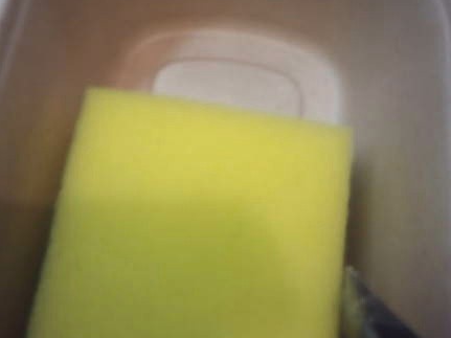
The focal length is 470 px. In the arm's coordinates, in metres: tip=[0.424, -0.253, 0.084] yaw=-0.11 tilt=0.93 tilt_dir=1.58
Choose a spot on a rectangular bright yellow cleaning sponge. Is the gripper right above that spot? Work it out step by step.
Rectangular bright yellow cleaning sponge: at (196, 250)
Spot straight below the gripper: (169, 304)
Gap right in the picture: about 0.006 m
Gap up in the picture: about 0.011 m
Picture right, in the arm's axes = (cos(yaw), sin(yaw)) = (cos(-0.11), sin(-0.11)) = (0.994, -0.110)
Picture up, in the arm's axes = (-sin(yaw), cos(yaw)) = (0.110, 0.994)
Move = gap right * picture right + gap up * picture up = 0.006 * (0.994, -0.110) + 0.011 * (0.110, 0.994) = (0.007, 0.010) m
New position = tip + move = (0.424, -0.253) + (0.007, 0.010) = (0.431, -0.243) m
Length of the move = sqrt(0.007^2 + 0.010^2) = 0.012 m
Lined up (within 0.02 m)? 0.012 < 0.02, so yes
